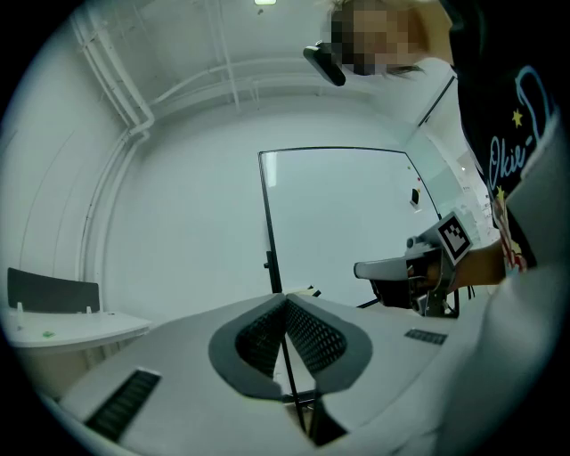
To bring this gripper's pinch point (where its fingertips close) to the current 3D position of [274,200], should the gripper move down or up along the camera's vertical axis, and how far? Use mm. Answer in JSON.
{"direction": "up", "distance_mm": 176}

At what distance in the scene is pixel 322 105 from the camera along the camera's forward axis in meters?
1.400

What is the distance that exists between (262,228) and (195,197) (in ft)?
2.165

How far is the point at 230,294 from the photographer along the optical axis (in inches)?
31.71

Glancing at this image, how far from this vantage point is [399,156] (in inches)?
29.32

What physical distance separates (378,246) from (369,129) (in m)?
1.599

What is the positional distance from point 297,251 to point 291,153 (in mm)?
526

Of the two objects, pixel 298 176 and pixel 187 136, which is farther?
pixel 187 136

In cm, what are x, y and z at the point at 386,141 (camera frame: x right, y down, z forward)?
(120.1, -102.6, 119.5)

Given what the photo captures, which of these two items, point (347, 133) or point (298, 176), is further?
point (347, 133)

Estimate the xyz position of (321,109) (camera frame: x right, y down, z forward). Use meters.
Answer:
(0.487, -1.537, 1.366)

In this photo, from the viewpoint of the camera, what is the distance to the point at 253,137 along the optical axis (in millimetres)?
1184

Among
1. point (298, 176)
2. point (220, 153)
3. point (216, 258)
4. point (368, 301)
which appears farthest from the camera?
point (220, 153)

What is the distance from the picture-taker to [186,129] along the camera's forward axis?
127.8 cm

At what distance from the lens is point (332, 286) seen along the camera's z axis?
0.497 metres

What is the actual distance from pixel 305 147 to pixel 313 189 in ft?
0.956

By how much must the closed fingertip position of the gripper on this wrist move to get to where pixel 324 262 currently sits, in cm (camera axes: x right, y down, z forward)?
(15.7, 8.7, 41.6)

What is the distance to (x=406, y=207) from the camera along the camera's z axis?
62.0 centimetres

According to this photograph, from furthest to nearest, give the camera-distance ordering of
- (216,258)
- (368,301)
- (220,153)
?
(220,153) > (216,258) > (368,301)

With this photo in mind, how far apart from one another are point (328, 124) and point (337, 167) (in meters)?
1.060

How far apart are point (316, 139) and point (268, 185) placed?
96.6 centimetres

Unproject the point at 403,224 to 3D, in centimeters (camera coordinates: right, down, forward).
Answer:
(64.6, -1.6, 58.5)

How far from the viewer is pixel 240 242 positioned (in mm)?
899

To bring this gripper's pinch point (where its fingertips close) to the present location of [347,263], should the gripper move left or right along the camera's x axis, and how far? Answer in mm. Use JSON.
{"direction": "right", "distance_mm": 260}

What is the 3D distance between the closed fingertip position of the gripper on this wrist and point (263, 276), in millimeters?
788

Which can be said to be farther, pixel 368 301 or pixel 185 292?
pixel 185 292

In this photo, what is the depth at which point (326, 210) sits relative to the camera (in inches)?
23.36
